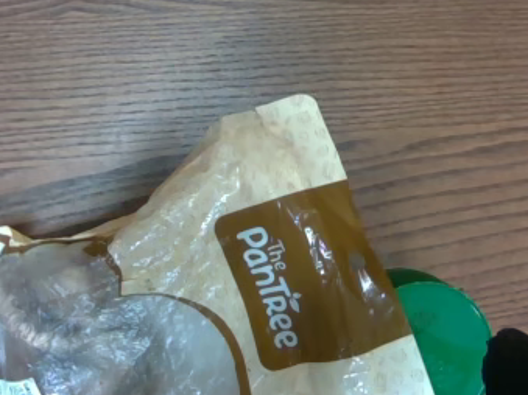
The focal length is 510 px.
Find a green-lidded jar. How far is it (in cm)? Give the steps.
Location: (447, 322)
Edges: (420, 348), (487, 322)
Span in the image = √((487 - 420)² + (348 - 322)²) = 72 px
Physical span ≈ 3.1 cm
Distance from the camera = focal length · physical span / span in the image = 510 · 3.1 / 72 = 22.0 cm
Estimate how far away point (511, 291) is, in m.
0.301
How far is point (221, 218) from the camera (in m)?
0.213
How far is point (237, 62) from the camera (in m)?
0.280
